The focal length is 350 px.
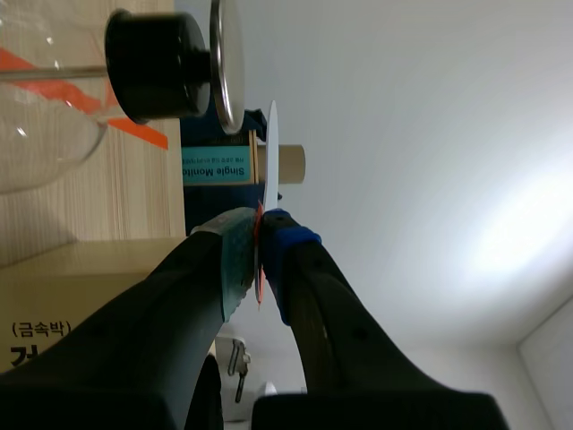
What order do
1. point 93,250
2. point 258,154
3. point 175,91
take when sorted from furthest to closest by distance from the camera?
point 258,154 → point 93,250 → point 175,91

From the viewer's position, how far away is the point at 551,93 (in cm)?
101.0

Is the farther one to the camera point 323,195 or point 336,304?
point 323,195

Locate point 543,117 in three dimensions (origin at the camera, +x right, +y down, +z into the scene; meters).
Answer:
(0.771, -0.292, 1.062)

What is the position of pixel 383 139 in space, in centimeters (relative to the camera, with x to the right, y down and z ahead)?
(29.4, -23.6, 112.5)

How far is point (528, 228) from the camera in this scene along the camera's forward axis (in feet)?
4.646

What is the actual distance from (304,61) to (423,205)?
718mm

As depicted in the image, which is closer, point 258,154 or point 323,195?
point 258,154

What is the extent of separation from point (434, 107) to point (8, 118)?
1.053 meters

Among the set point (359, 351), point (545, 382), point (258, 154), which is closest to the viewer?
point (359, 351)

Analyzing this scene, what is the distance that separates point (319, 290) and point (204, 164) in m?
0.594

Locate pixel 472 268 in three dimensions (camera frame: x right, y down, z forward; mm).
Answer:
(838, 259, 1619)

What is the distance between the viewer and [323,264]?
3.62 inches

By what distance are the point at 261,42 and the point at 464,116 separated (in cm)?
64.3

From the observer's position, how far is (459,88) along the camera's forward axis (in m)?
1.002

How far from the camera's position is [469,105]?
103.8cm

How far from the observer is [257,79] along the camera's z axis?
38.81 inches

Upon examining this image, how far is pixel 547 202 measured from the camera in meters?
1.305

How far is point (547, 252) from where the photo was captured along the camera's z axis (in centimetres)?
152.2

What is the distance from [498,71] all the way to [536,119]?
0.232 metres

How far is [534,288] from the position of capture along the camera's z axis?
1.738m

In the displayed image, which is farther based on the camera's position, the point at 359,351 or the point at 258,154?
the point at 258,154

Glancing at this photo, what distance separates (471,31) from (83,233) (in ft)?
3.298
